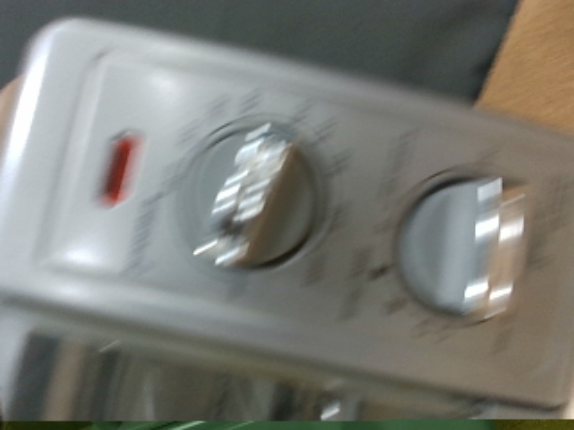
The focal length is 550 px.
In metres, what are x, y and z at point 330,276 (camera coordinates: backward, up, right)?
(-0.151, -0.017, 0.010)

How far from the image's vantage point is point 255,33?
407mm

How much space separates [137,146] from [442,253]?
88mm

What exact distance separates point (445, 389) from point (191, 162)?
9.6 centimetres

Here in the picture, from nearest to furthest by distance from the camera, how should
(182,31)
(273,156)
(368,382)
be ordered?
(273,156), (368,382), (182,31)

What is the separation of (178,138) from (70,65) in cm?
3.7

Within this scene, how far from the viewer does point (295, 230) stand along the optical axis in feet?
0.485

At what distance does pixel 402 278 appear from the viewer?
0.153 m

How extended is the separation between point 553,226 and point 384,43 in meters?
0.283

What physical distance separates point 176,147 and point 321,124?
0.133ft

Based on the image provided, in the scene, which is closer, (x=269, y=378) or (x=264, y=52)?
(x=269, y=378)

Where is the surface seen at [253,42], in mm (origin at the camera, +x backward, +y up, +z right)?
(-408, 128, -32)

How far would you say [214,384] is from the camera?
0.159m

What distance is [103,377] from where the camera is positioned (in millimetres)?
158

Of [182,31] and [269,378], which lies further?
[182,31]

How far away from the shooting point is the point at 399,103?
0.154 meters

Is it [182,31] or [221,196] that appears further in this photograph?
[182,31]

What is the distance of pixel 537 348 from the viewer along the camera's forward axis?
15.8 centimetres

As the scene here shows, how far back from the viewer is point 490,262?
0.134 metres

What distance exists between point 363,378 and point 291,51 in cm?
30.6

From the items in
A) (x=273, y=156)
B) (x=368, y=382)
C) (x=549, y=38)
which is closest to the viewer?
(x=273, y=156)

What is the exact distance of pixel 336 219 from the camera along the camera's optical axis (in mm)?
152

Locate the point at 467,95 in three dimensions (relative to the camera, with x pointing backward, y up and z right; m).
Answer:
(-0.417, 0.089, 0.129)
